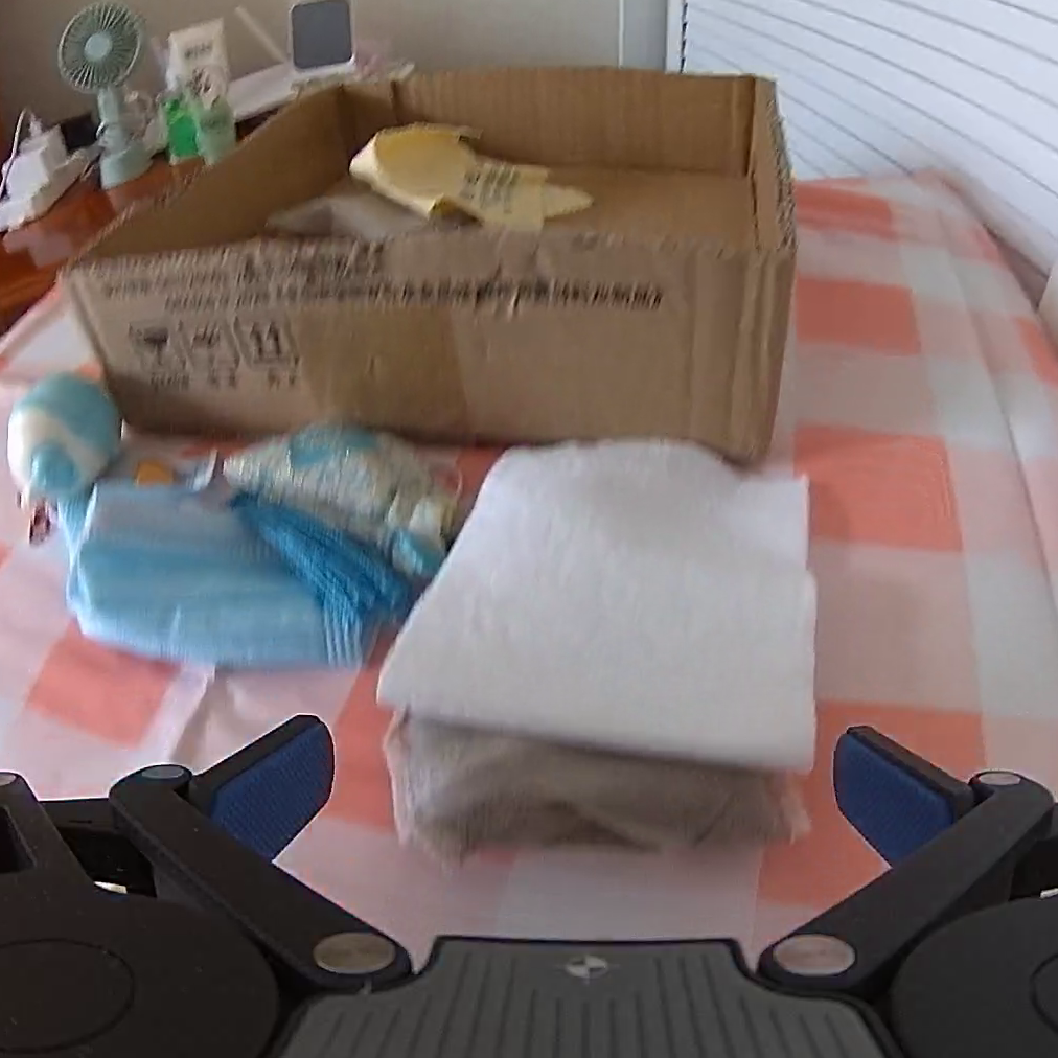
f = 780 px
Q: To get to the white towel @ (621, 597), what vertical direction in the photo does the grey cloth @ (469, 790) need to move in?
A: up
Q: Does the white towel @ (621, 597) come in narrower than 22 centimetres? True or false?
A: True
